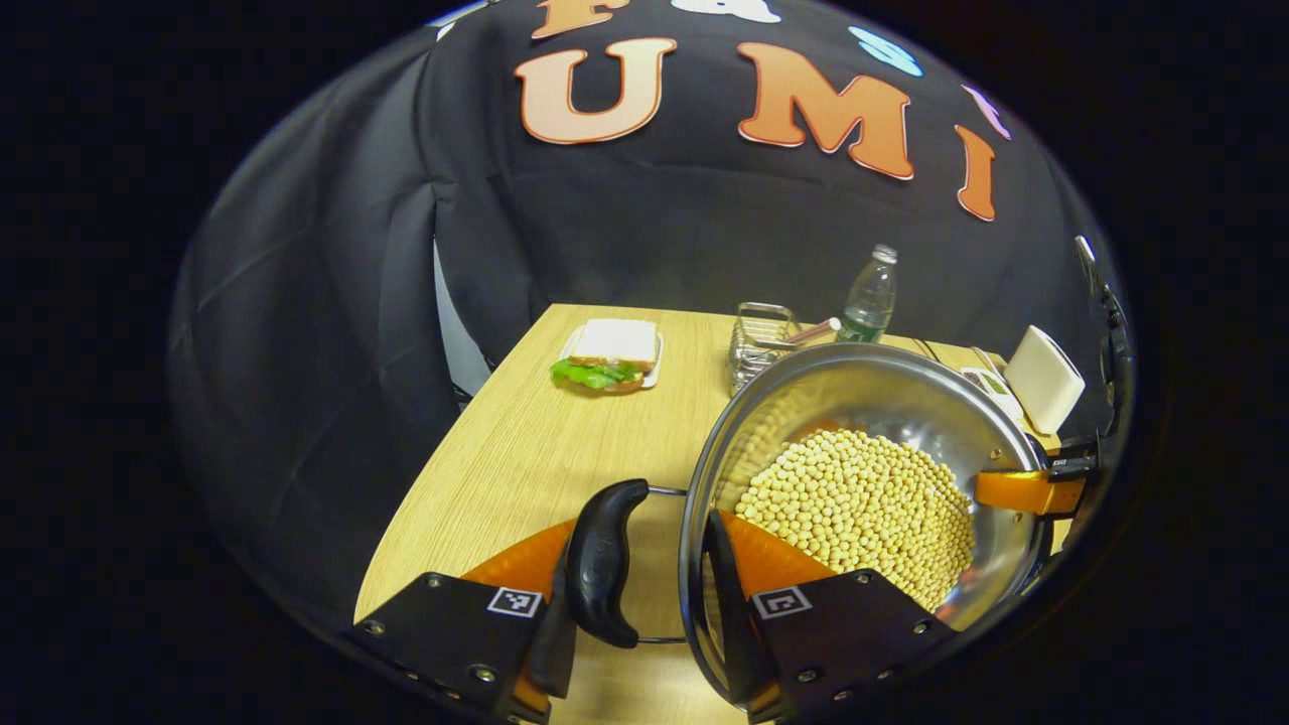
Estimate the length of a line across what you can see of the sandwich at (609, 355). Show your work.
Real size ≈ 10.0 cm
Opposite edges: (569, 355), (657, 355)
Apparent size = 657 - 569 = 88 px
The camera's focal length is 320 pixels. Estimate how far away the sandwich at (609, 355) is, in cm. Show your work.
Distance = focal length × real size / apparent size = 320 × 10.0 / 88 = 36.4 cm
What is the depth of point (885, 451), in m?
0.187
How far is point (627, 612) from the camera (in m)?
0.169
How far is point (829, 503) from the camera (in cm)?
16.1
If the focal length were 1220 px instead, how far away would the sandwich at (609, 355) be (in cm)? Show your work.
Distance = focal length × real size / apparent size = 1220 × 10.0 / 88 = 138.6 cm
